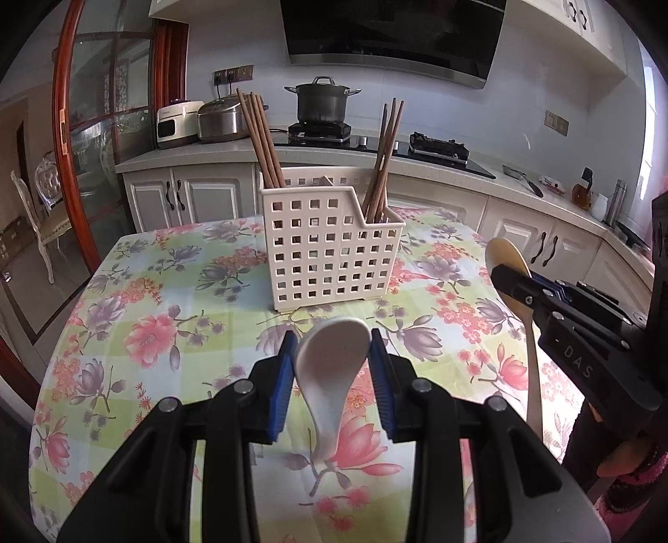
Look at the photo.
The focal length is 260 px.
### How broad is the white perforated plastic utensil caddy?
Roughly 141 millimeters.

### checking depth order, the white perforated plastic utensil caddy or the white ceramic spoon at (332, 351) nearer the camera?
The white ceramic spoon.

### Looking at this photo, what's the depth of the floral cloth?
Roughly 276 millimeters.

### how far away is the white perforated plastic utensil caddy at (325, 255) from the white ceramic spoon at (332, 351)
Roughly 155 millimeters.

